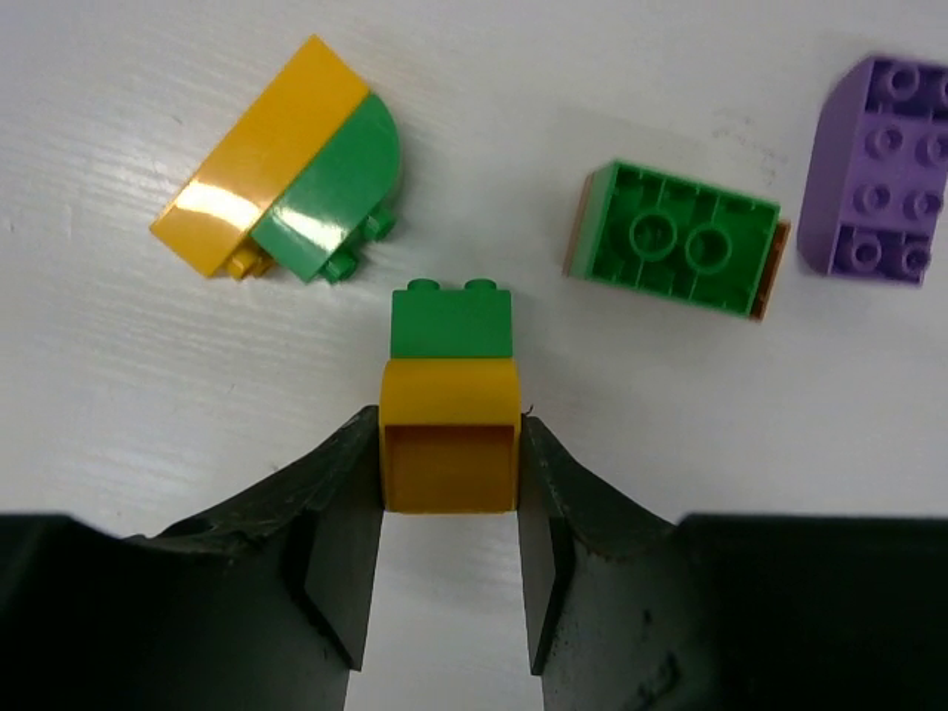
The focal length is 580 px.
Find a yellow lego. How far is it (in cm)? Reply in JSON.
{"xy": [449, 411], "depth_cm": 12.9}
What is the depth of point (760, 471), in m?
0.20
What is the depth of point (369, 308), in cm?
18.2
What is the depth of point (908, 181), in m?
0.17
